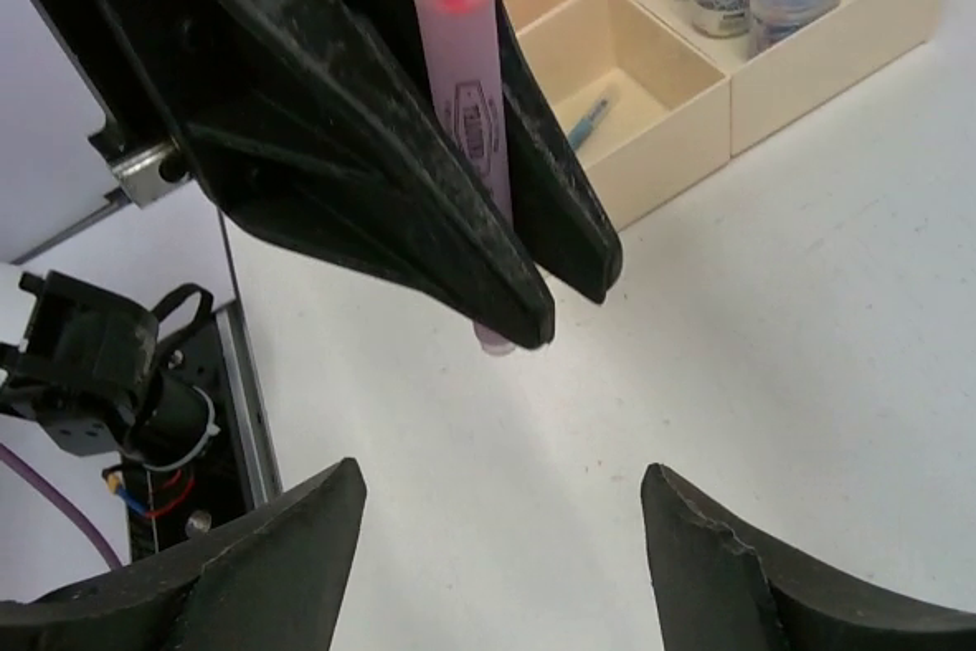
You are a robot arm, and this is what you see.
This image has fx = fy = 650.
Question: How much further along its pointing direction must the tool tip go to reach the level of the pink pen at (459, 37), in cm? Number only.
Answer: 1.7

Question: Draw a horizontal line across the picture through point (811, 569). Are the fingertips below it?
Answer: no

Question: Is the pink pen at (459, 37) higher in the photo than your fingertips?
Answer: yes

